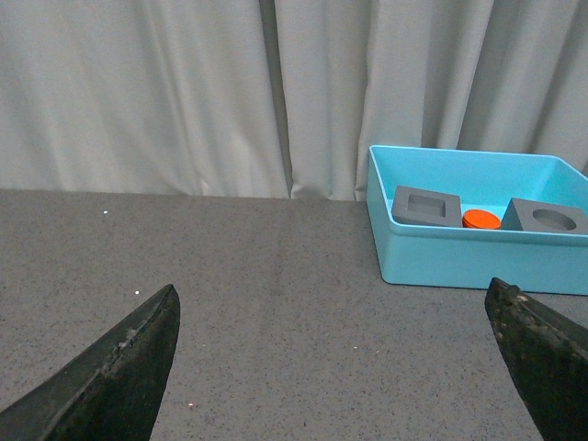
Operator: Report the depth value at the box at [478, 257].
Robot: 17.5 in
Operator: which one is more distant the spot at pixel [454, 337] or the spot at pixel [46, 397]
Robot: the spot at pixel [454, 337]
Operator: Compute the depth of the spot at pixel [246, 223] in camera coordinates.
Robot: 23.7 in
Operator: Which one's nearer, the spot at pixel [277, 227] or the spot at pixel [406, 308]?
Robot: the spot at pixel [406, 308]
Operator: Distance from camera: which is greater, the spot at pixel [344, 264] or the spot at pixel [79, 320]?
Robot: the spot at pixel [344, 264]
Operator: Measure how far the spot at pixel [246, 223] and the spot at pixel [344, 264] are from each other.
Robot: 7.0 in
